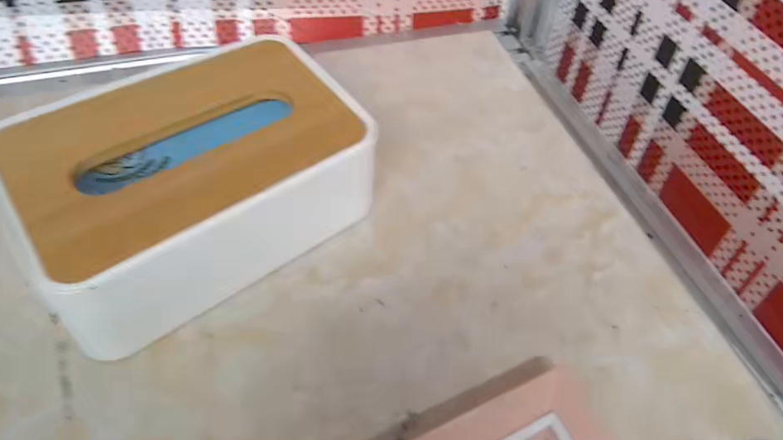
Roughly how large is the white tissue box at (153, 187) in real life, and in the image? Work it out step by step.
Physical size: about 19.1 cm
Edge pixels: (20, 266), (335, 80)
Size in pixels = sqrt((335 - 20)^2 + (266 - 80)^2) = 366 px
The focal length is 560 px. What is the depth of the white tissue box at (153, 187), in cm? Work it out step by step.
Depth = focal length * physical size / size in pixels = 560 * 19.1 / 366 = 29.2 cm
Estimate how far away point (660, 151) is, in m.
0.49
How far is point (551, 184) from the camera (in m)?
0.42
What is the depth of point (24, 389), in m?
0.28
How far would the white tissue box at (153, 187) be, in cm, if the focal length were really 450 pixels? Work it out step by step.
Depth = focal length * physical size / size in pixels = 450 * 19.1 / 366 = 23.5 cm
